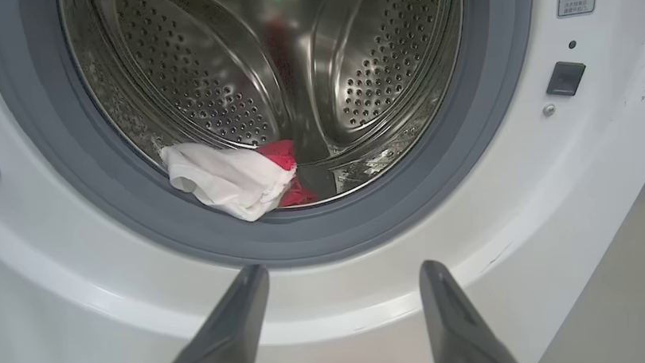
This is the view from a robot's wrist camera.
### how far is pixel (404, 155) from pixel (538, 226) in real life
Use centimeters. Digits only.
13.1

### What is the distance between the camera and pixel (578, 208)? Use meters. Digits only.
0.315

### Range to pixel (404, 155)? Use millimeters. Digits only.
350

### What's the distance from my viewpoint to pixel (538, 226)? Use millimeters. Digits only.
322

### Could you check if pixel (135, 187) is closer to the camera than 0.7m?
Yes.

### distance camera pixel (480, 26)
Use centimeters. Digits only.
27.0

